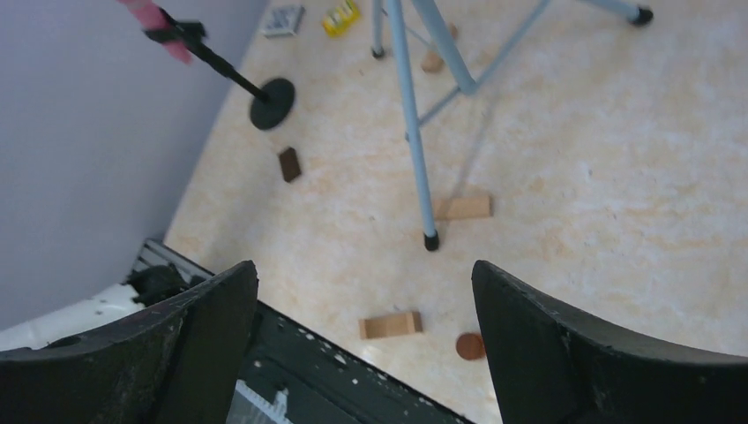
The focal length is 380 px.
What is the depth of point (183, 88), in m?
0.807
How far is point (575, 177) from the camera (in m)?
0.433
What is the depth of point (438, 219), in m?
0.497
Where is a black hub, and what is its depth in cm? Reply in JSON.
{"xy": [268, 112], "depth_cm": 71.9}
